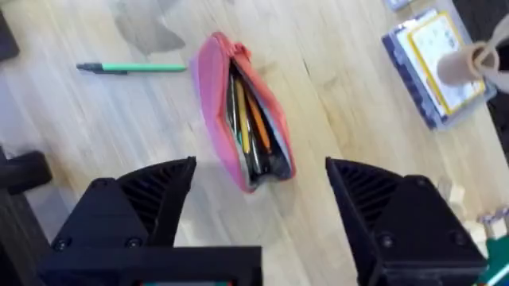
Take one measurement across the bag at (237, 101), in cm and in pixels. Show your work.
True span ≈ 21.4 cm
Endpoints: (213, 34), (266, 178)
Span in the image = √((266 − 213)² + (178 − 34)²) = 153 px
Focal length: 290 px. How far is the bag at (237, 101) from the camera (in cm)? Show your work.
Distance = focal length × true span ÷ span in the image = 290 × 21.4 ÷ 153 = 40.6 cm
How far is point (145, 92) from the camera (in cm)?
43.1
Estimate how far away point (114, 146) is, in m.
0.422
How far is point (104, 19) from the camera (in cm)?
41.9
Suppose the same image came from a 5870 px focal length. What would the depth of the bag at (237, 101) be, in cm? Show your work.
Distance = focal length × true span ÷ span in the image = 5870 × 21.4 ÷ 153 = 821.0 cm
